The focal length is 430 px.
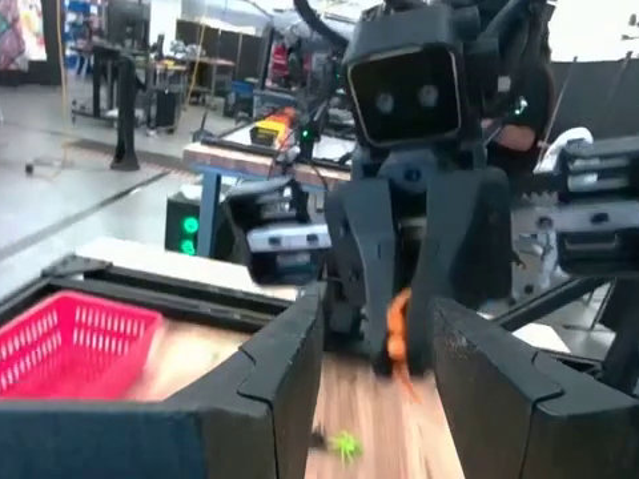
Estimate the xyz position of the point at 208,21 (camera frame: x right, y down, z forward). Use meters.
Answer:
(-1.129, -2.222, 4.462)

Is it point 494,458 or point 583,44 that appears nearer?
point 494,458

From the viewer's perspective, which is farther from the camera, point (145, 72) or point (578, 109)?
point (145, 72)

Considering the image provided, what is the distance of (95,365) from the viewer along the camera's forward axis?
0.454m

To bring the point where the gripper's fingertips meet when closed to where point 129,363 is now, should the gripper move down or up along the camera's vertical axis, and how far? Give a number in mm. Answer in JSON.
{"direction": "down", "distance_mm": 96}

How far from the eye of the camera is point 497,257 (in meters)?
0.166

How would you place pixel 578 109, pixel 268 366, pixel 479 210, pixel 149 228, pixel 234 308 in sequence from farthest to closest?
1. pixel 578 109
2. pixel 149 228
3. pixel 234 308
4. pixel 479 210
5. pixel 268 366

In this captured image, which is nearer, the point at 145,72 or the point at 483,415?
the point at 483,415

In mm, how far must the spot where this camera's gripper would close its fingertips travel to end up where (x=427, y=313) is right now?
27

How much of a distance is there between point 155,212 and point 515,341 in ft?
11.247

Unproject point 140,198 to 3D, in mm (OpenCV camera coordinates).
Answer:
(-1395, -317, 3441)

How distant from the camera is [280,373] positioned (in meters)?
0.066

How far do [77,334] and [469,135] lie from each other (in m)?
0.451

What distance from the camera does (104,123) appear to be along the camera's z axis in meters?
5.135

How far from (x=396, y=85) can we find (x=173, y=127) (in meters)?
4.957

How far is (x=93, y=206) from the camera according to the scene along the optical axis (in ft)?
10.287

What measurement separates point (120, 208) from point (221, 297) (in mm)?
2931

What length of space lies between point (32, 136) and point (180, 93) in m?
1.523

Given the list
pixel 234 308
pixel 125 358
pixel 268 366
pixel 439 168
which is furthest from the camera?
pixel 234 308

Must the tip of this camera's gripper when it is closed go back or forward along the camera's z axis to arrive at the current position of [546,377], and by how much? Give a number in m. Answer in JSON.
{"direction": "back", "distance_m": 0.045}

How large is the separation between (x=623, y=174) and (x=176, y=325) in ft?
1.628

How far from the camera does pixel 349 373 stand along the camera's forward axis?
0.509m

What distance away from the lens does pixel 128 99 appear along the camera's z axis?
3.939 meters

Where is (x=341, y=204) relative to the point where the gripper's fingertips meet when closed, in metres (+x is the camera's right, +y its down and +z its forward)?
(-0.006, -0.034, 0.068)

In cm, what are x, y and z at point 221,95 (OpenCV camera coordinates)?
(-104.1, -154.6, 468.2)

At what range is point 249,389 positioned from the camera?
0.202ft

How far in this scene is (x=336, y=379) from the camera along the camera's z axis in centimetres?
49.1
